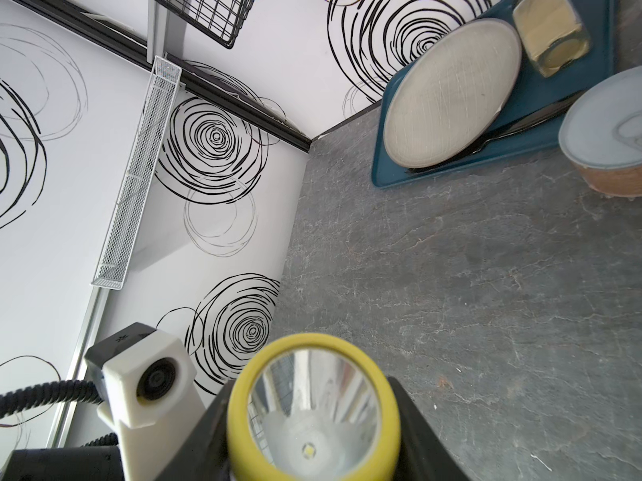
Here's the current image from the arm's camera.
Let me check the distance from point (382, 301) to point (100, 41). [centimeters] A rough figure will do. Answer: 75
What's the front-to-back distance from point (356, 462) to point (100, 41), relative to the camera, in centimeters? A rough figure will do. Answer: 48
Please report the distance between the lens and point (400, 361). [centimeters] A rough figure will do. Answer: 38
